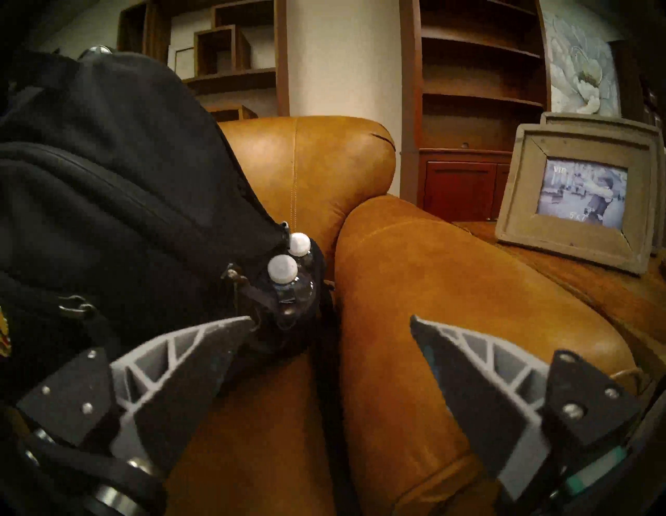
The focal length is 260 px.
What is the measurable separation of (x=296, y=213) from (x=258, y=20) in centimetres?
155.8

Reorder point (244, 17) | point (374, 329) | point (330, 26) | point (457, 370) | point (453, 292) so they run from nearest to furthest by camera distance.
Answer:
point (457, 370) → point (453, 292) → point (374, 329) → point (244, 17) → point (330, 26)

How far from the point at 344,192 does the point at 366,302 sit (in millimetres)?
485

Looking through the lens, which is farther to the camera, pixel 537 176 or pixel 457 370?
pixel 537 176

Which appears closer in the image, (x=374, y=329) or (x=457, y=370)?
(x=457, y=370)

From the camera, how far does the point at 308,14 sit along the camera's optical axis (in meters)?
1.409

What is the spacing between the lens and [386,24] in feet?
4.621

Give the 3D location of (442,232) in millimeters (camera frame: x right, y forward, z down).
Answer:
(160, 349, -28)

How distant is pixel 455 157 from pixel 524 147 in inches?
36.70

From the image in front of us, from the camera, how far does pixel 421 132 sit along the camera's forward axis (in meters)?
1.353

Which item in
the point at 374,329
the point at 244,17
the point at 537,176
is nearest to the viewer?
the point at 374,329

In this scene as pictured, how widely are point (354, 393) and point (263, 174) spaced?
0.613 metres

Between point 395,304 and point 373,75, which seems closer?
point 395,304

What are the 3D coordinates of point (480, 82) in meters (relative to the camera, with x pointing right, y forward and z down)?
(1.005, 1.477, -1.128)

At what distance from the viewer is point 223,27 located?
119.7cm

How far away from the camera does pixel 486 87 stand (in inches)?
58.53

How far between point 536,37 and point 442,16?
2.096ft

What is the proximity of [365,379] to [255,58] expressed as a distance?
196.3cm

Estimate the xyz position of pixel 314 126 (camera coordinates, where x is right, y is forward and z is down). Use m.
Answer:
(-0.044, 0.720, -0.367)

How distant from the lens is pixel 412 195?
142.8 cm

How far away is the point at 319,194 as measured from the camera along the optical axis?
26.66 inches

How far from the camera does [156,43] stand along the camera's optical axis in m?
1.309

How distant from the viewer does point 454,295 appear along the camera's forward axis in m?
0.199
